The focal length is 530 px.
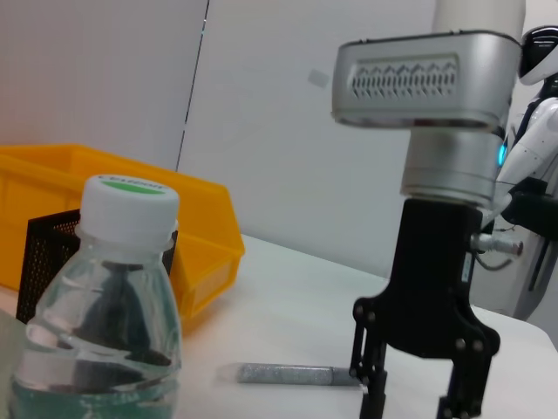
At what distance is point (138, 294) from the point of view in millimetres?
183

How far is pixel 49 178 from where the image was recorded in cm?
43.3

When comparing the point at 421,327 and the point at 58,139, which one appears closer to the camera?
the point at 421,327

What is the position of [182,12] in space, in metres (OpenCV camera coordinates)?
(-0.129, -0.284, 0.762)

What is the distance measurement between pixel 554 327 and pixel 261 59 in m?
1.589

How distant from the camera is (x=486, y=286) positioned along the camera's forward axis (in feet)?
7.326

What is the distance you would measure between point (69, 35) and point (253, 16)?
32.9cm

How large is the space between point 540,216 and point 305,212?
130.5cm

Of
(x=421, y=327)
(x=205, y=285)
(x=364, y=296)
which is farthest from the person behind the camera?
(x=364, y=296)

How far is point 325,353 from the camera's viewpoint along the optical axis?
1.618ft

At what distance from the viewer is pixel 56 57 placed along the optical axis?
547 mm

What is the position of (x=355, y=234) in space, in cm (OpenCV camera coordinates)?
(12.6, 3.4, 81.4)

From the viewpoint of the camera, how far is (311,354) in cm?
48.5

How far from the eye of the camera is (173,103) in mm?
807

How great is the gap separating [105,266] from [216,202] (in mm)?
361

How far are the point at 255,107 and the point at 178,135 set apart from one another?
0.132 meters

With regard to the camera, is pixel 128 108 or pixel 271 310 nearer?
pixel 271 310

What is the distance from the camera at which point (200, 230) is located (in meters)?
0.547

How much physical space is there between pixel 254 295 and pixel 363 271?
0.244 metres

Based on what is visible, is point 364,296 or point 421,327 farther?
point 364,296

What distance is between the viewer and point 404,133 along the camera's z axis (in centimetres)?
77.2

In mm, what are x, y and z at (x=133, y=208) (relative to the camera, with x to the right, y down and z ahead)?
(-45, -1, 171)

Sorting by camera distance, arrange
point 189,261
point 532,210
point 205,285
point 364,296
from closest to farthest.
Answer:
point 205,285 → point 189,261 → point 364,296 → point 532,210
